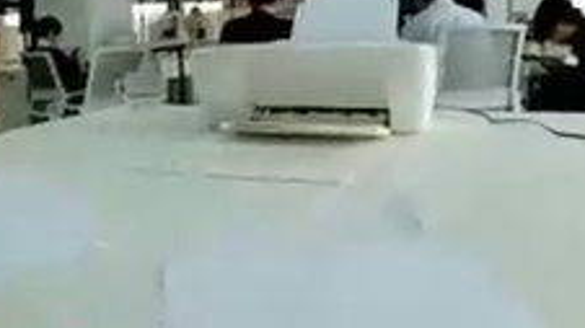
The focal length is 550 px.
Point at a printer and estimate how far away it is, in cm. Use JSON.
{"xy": [332, 91], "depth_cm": 91.6}
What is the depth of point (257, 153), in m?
0.742
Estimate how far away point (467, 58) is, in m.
2.121
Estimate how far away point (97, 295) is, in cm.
31.7
